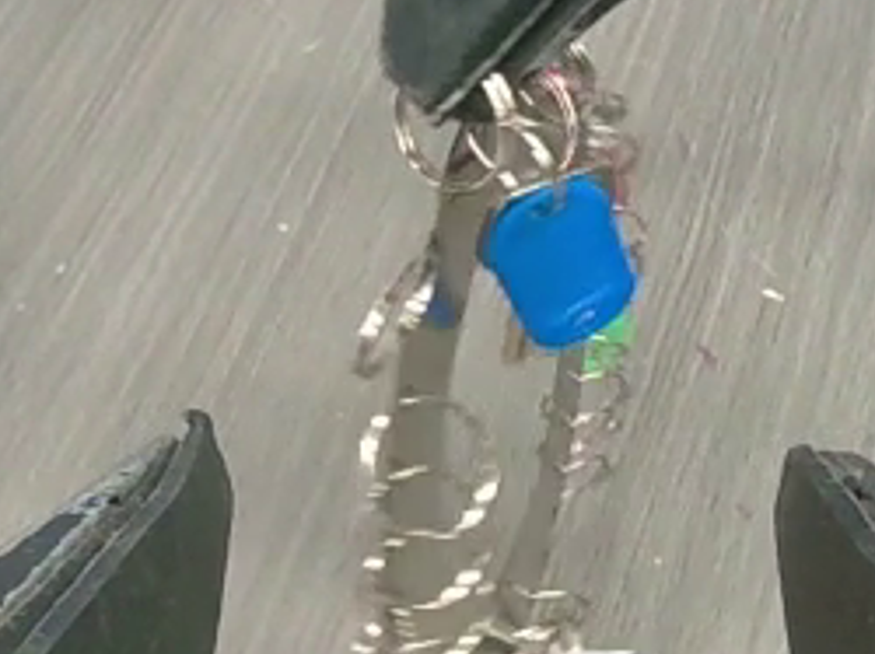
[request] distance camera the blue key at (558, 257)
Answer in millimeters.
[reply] approximately 212 millimeters
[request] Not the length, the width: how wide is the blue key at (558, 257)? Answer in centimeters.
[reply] approximately 2.0 centimeters
